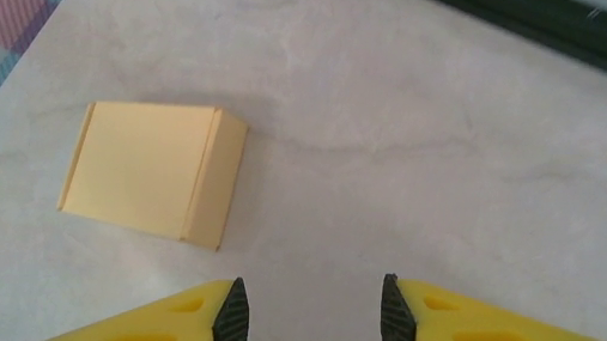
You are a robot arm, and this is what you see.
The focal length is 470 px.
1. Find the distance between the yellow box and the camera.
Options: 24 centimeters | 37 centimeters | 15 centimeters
37 centimeters
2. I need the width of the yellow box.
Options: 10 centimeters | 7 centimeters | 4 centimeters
10 centimeters
